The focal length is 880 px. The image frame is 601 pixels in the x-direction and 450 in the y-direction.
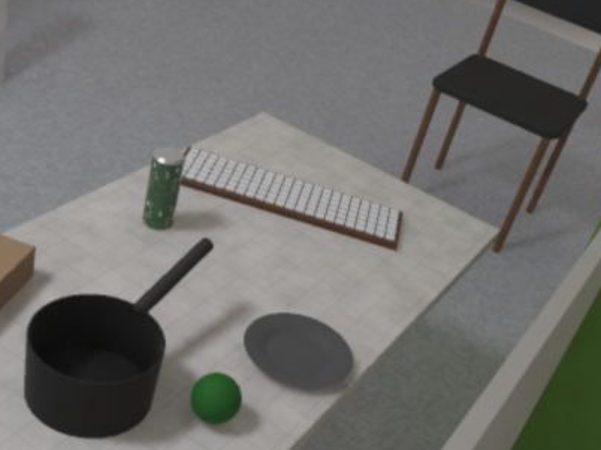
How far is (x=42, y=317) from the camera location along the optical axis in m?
1.104

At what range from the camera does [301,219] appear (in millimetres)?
1604

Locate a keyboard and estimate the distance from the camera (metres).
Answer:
[292,198], 1.641 metres

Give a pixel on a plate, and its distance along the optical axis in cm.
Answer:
(298, 350), 129.4 cm

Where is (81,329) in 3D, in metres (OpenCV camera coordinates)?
(-0.293, 0.140, 1.167)

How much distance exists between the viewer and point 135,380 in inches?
40.67

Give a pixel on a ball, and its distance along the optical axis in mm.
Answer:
(216, 398), 1093 mm

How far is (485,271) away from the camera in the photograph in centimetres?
286.5

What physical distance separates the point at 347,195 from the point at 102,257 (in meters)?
0.532

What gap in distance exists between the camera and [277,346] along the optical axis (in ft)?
4.236

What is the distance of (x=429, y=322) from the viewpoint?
8.369ft

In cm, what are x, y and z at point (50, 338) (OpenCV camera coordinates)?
(-32.8, 14.9, 114.1)

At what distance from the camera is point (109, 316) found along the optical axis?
1.163 m

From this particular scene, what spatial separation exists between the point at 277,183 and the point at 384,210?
0.691ft

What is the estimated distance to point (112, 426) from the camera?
106.1 cm
